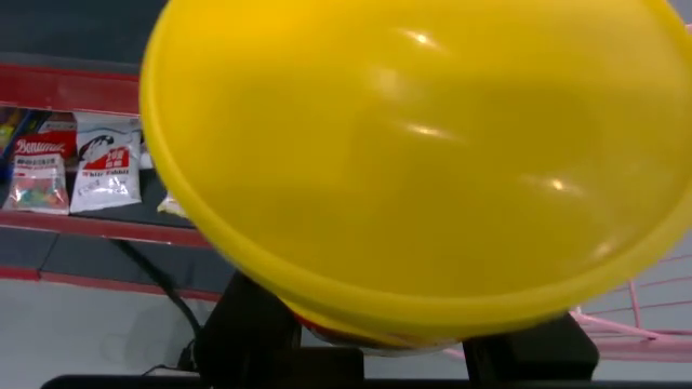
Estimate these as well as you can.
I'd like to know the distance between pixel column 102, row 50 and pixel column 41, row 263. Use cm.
Measured point to point, pixel column 102, row 50 and pixel column 41, row 263 are 106.7 cm apart.
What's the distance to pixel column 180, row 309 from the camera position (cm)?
Relative to the camera, pixel column 180, row 309 sits at a depth of 104.8 cm.
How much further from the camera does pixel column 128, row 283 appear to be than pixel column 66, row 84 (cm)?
In this image, pixel column 128, row 283 is behind pixel column 66, row 84 by roughly 72.2 cm.
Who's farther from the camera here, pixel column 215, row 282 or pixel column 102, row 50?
Checking pixel column 215, row 282 against pixel column 102, row 50, the farther from the camera turns out to be pixel column 215, row 282.
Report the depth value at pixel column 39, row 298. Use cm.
Along the camera's viewing axis, pixel column 39, row 298 is 105.8 cm out.
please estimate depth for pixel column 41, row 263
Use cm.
From the lens, pixel column 41, row 263 is about 105.7 cm away.
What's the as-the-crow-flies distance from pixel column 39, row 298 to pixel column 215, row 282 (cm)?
A straight line from pixel column 39, row 298 to pixel column 215, row 282 would be 53.8 cm long.
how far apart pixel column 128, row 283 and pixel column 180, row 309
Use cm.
Going straight from pixel column 128, row 283 to pixel column 180, row 309 covers 16.9 cm.
